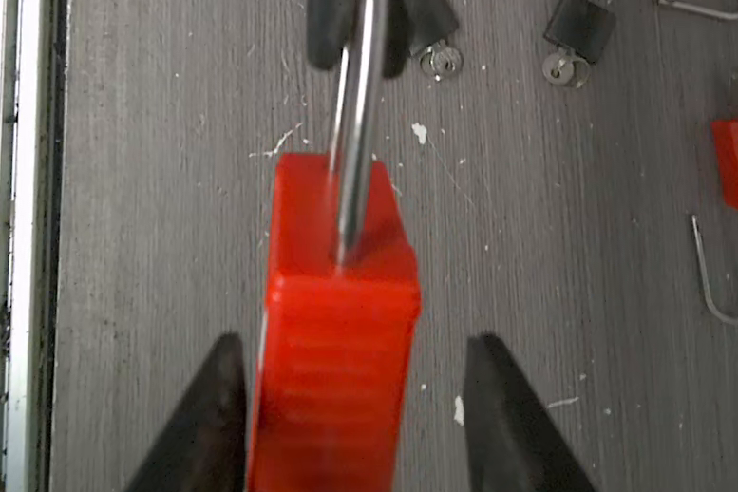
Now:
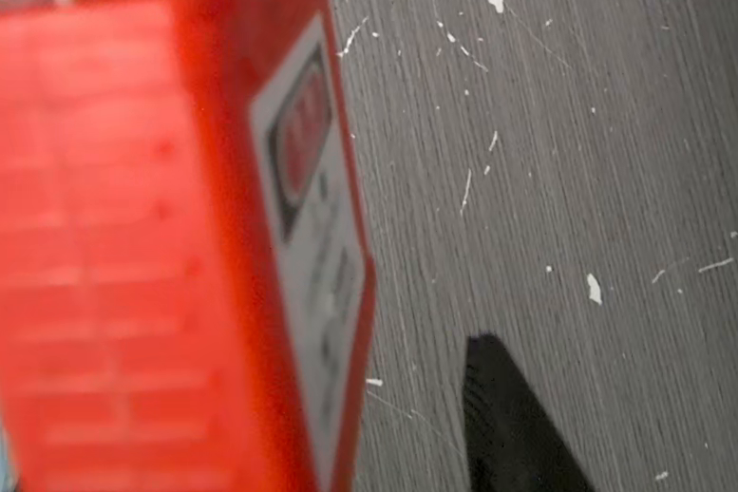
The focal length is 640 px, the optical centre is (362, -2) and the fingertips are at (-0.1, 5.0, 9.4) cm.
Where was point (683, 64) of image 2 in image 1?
[567, 220]
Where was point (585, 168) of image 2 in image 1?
[470, 299]
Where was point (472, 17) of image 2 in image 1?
[397, 143]
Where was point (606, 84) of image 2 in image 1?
[501, 226]
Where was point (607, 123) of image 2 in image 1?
[495, 262]
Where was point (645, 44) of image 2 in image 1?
[539, 196]
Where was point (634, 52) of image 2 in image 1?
[529, 202]
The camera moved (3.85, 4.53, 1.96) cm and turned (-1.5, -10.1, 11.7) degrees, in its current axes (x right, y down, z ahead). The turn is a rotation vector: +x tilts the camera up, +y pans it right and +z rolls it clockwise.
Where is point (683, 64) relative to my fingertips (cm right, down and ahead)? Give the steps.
Same point in image 1: (567, 220)
Lens distortion: small, but non-square pixels can throw off triangulation
Depth by eye ≈ 31.1 cm
Right of the camera ≈ 15.7 cm
Down from the camera ≈ 3.0 cm
From the fingertips = (right, down, depth) - fingertips = (15.7, 3.0, 31.1) - (-0.1, 5.0, 9.4) = (15.8, -2.0, 21.7) cm
Between the fingers? no
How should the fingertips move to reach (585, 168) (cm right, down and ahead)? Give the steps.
Same point in image 1: (470, 299)
Lens distortion: small, but non-square pixels can throw off triangulation
Depth by eye ≈ 31.2 cm
Right of the camera ≈ 10.9 cm
Down from the camera ≈ 7.8 cm
From the fingertips = (right, down, depth) - fingertips = (10.9, 7.8, 31.2) - (-0.1, 5.0, 9.4) = (11.0, 2.8, 21.8) cm
Between the fingers? no
